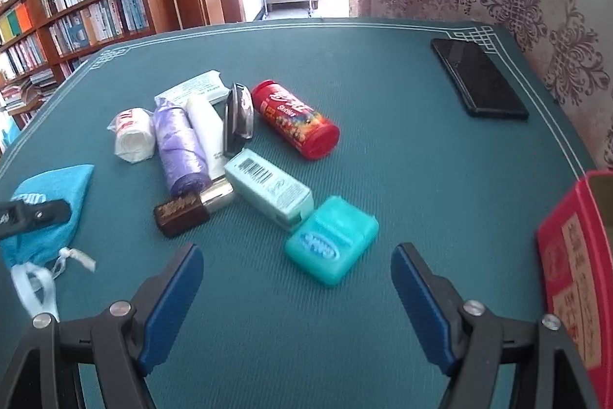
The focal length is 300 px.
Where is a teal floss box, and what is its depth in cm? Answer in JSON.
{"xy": [332, 247], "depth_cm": 16.9}
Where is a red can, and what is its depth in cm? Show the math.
Position in the image: (294, 120)
Opposite edges: (278, 134), (307, 104)
Span in the image = sqrt((307 - 278)^2 + (134 - 104)^2) = 42 px
Real span: about 3.3 cm
Distance from the camera = focal length * real span / span in the image = 300 * 3.3 / 42 = 23.6 cm
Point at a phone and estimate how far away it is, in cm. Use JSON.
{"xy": [478, 84], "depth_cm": 27.9}
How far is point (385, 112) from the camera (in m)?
0.27
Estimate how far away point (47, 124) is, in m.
0.35
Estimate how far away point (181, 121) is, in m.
0.24
